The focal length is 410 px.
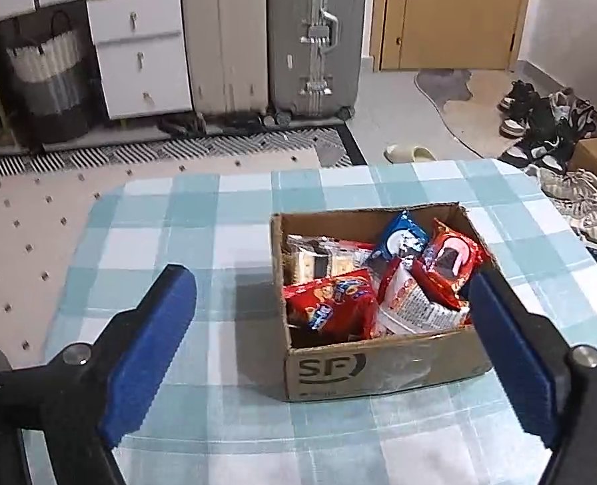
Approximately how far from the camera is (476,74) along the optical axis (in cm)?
215.5

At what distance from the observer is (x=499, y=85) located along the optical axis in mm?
2067

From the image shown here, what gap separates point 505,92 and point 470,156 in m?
0.810

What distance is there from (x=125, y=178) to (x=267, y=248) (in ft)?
3.557

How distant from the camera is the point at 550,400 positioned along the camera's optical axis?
69mm

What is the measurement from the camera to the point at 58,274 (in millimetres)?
1086

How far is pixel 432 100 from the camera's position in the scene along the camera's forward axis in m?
1.896

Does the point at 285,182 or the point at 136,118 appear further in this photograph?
the point at 136,118

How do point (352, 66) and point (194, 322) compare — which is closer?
point (194, 322)

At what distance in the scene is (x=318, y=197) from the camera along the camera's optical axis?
620 millimetres

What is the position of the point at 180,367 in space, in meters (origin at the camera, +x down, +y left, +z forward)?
(0.140, 0.128, 0.423)

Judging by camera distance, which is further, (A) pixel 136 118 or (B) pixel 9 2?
(A) pixel 136 118

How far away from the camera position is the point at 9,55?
49.93 inches

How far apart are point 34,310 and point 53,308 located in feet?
0.224

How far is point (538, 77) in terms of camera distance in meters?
2.040

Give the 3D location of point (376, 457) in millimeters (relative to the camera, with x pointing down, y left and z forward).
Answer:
(209, -68, 350)

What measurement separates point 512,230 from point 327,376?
1.259 ft

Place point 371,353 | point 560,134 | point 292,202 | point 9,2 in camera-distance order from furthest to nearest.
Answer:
point 560,134, point 9,2, point 292,202, point 371,353

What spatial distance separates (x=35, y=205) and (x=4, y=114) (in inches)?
24.31

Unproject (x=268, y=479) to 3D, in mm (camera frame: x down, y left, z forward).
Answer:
(224, 32, 337)

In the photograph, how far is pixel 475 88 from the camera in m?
2.031

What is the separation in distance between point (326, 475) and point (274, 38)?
1.442m

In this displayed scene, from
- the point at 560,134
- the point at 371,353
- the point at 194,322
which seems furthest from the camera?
the point at 560,134
